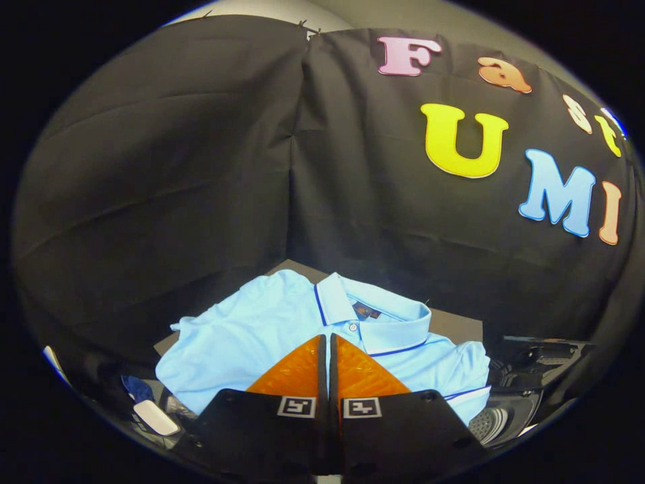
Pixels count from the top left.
Between the light blue polo shirt seen at [261, 329] and pixel [359, 247], the one lying at greater depth is pixel [359, 247].
From where the picture was taken, pixel [492, 128] is about 50.6 centimetres away.
The distance between the camera and pixel [267, 216] comes out to 85.0 centimetres.
Comparing how far pixel [284, 283] and pixel [367, 199] are from the camera, the farther is pixel [367, 199].
Measured point to point, pixel [367, 199] and the light blue polo shirt seen at [261, 329] are 68.8 centimetres apart.
Of pixel [242, 319] and pixel [441, 338], the more distant from the viewpoint is pixel [242, 319].
